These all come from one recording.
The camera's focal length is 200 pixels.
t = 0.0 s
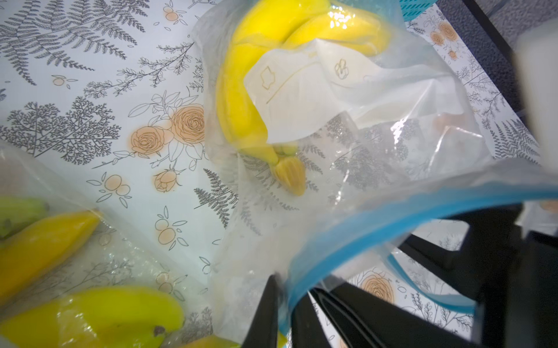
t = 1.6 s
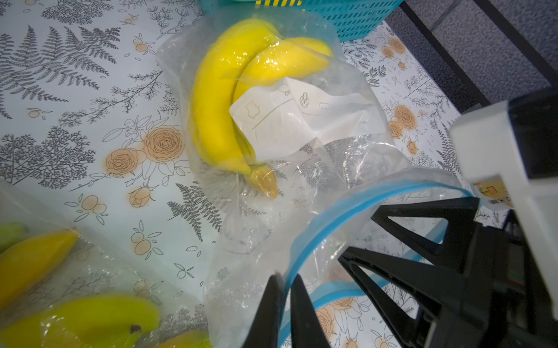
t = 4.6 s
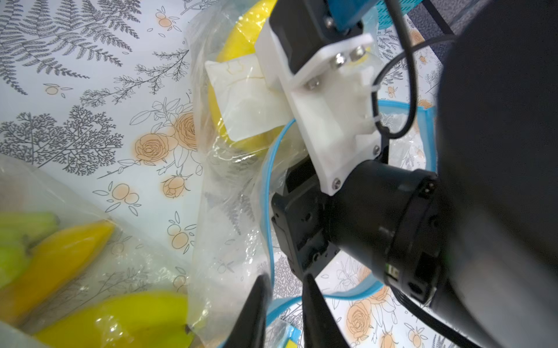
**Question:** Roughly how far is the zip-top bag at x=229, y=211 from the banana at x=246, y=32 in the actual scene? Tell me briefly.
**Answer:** Roughly 0.139 m.

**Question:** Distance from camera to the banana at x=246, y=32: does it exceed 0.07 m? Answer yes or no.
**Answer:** Yes

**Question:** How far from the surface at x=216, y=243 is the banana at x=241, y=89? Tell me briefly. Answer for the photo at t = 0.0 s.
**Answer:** Best guess: 0.120 m.

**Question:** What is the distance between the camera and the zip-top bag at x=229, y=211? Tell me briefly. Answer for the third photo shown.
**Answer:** The depth is 0.184 m.

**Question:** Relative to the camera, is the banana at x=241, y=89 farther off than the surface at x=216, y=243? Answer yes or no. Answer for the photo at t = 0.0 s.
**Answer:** No

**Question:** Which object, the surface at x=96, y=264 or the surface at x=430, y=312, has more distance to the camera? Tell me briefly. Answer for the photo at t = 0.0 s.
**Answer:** My answer is the surface at x=430, y=312.

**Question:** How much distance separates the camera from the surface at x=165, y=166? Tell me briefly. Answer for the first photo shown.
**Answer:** I'd estimate 0.176 m.

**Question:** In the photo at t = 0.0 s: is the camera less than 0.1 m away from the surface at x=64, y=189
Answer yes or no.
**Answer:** No

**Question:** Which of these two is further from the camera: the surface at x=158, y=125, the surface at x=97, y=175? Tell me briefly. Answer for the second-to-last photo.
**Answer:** It would be the surface at x=158, y=125.

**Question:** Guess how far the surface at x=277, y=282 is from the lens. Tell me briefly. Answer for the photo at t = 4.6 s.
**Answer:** It's 0.179 m away.

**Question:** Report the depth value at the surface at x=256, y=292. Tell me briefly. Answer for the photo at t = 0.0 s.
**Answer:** Looks like 0.162 m.

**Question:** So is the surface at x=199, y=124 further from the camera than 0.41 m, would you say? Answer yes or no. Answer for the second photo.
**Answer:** No

